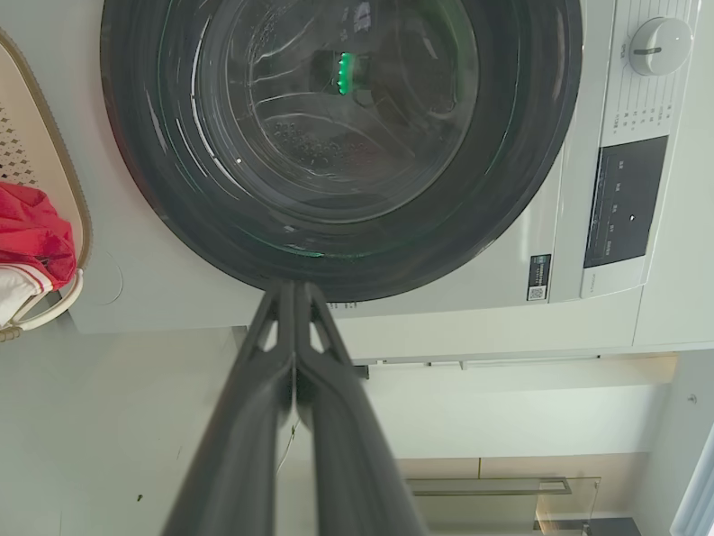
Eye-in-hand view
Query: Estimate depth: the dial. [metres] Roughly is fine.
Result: Roughly 0.36 meters.
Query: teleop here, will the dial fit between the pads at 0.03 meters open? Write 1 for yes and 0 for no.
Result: 0
